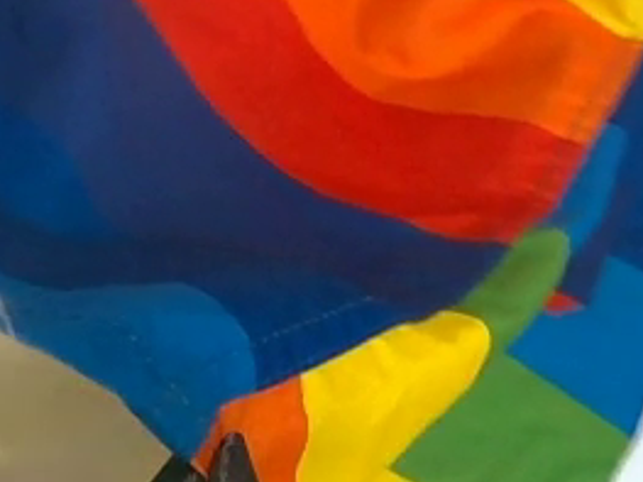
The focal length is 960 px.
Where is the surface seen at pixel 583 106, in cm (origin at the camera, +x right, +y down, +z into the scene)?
(10.2, -5.2, 39.3)

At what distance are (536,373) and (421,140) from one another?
11.3 centimetres

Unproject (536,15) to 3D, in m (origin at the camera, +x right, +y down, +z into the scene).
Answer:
(0.082, -0.085, 0.386)

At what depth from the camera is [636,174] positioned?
0.471 m

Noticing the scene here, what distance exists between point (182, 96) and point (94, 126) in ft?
0.122

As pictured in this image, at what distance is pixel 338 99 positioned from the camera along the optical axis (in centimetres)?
38.8

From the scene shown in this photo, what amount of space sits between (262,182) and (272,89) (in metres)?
0.038

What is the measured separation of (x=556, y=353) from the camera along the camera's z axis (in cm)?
42.6

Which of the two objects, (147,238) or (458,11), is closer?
(147,238)

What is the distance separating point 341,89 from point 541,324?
135 millimetres

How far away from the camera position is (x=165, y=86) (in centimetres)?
36.1

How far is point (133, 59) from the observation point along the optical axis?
358 mm

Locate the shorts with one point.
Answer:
(201, 360)

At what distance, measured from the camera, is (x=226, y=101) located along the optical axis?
371mm

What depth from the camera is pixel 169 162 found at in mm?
354

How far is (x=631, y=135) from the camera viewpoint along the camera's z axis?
0.473 meters

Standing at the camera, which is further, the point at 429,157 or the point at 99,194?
the point at 429,157
